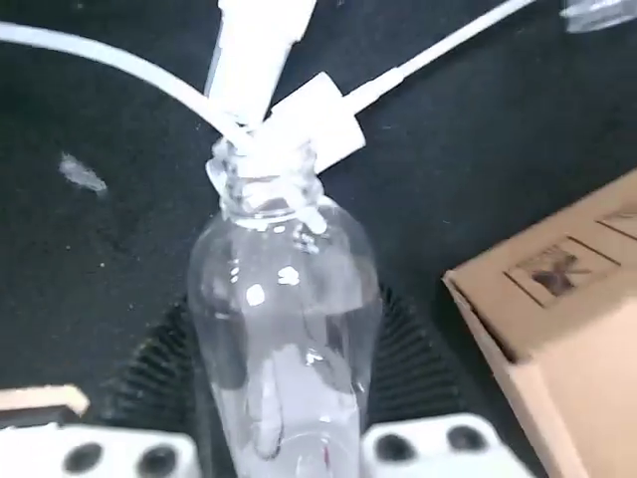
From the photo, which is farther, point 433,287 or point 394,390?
point 433,287

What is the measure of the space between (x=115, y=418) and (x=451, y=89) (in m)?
0.124

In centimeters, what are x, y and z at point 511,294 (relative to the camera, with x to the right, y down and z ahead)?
(5.9, 1.8, 13.5)

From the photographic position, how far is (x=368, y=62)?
134 mm

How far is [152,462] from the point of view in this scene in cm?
7.6

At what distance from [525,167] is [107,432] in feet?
0.456

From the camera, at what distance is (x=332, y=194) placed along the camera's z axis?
0.490 feet

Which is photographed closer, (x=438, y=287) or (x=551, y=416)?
(x=551, y=416)

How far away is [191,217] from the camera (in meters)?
0.147

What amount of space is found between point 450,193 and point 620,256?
5.1cm

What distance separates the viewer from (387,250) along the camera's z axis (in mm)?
157

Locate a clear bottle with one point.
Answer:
(283, 329)

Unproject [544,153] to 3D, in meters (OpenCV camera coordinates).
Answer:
(0.076, -0.026, 0.148)

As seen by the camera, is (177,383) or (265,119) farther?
(265,119)

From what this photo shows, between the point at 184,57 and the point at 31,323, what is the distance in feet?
0.343

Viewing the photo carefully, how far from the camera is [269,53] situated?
0.123 meters

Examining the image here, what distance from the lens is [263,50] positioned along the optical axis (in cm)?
12.3

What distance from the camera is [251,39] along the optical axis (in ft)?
0.399
